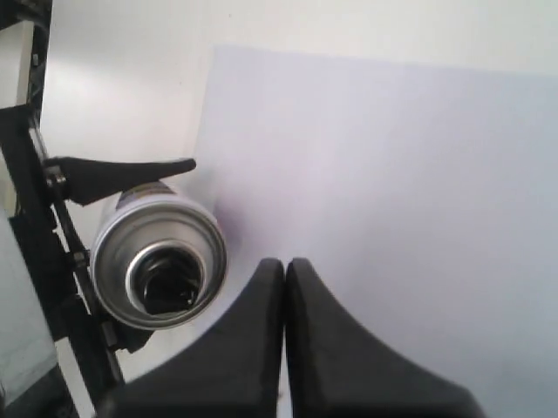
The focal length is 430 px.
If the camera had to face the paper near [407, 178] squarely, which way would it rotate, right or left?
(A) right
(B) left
A
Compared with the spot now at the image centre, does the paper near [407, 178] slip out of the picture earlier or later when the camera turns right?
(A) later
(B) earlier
A
